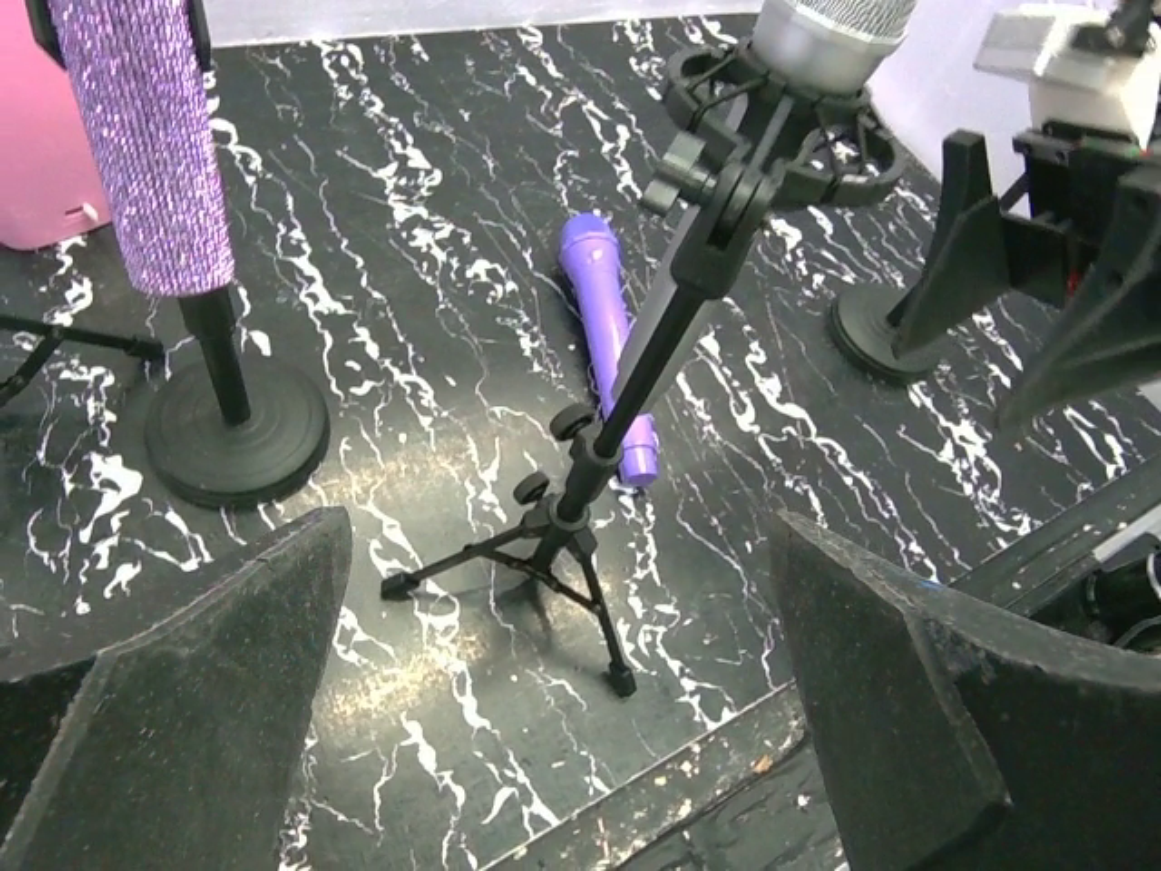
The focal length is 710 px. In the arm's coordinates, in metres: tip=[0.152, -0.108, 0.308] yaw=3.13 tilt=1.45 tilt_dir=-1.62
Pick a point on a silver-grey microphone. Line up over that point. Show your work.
Silver-grey microphone: pixel (824, 46)
Spot straight below the gripper: (429, 752)
Gap right in the picture ≈ 0.077 m
Gap up in the picture ≈ 0.161 m
Picture right, in the arm's axes = (cos(yaw), sin(yaw)) = (cos(3.13), sin(3.13)) = (-1.000, 0.012)
Picture up, in the arm's axes = (-sin(yaw), cos(yaw)) = (-0.012, -1.000)
Move = gap right × picture right + gap up × picture up = 0.077 × (-1.000, 0.012) + 0.161 × (-0.012, -1.000) = (-0.079, -0.160) m
Target = tip + move = (0.152, -0.108) + (-0.079, -0.160) = (0.073, -0.268) m
Length of the move = √((-0.079)² + (-0.160)²) = 0.178 m
Lined up before moving (within 0.02 m)? 0.178 ≥ 0.02, so no
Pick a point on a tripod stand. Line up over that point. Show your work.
Tripod stand: pixel (728, 176)
Spot straight below the gripper: (429, 752)
Gap right in the picture ≈ 0.044 m
Gap up in the picture ≈ 0.105 m
Picture right, in the arm's axes = (cos(yaw), sin(yaw)) = (cos(3.13), sin(3.13)) = (-1.000, 0.012)
Picture up, in the arm's axes = (-sin(yaw), cos(yaw)) = (-0.012, -1.000)
Move = gap right × picture right + gap up × picture up = 0.044 × (-1.000, 0.012) + 0.105 × (-0.012, -1.000) = (-0.045, -0.104) m
Target = tip + move = (0.152, -0.108) + (-0.045, -0.104) = (0.107, -0.212) m
Length of the move = √((-0.045)² + (-0.104)²) = 0.113 m
Lined up before moving (within 0.02 m)? 0.113 ≥ 0.02, so no
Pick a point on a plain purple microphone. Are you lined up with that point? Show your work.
Plain purple microphone: pixel (590, 253)
Spot straight below the gripper: (429, 752)
Gap right in the picture ≈ 0.084 m
Gap up in the picture ≈ 0.362 m
Picture right, in the arm's axes = (cos(yaw), sin(yaw)) = (cos(3.13), sin(3.13)) = (-1.000, 0.012)
Picture up, in the arm's axes = (-sin(yaw), cos(yaw)) = (-0.012, -1.000)
Move = gap right × picture right + gap up × picture up = 0.084 × (-1.000, 0.012) + 0.362 × (-0.012, -1.000) = (-0.088, -0.361) m
Target = tip + move = (0.152, -0.108) + (-0.088, -0.361) = (0.064, -0.469) m
Length of the move = √((-0.088)² + (-0.361)²) = 0.372 m
Lined up (within 0.02 m)? 0.372 ≥ 0.02, so no
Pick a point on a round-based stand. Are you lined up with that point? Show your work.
Round-based stand: pixel (214, 463)
Spot straight below the gripper: (429, 752)
Gap right in the picture ≈ -0.147 m
Gap up in the picture ≈ 0.154 m
Picture right, in the arm's axes = (cos(yaw), sin(yaw)) = (cos(3.13), sin(3.13)) = (-1.000, 0.012)
Picture up, in the arm's axes = (-sin(yaw), cos(yaw)) = (-0.012, -1.000)
Move = gap right × picture right + gap up × picture up = -0.147 × (-1.000, 0.012) + 0.154 × (-0.012, -1.000) = (0.145, -0.156) m
Target = tip + move = (0.152, -0.108) + (0.145, -0.156) = (0.297, -0.264) m
Length of the move = √(0.145² + (-0.156)²) = 0.213 m
Lined up (within 0.02 m)? 0.213 ≥ 0.02, so no
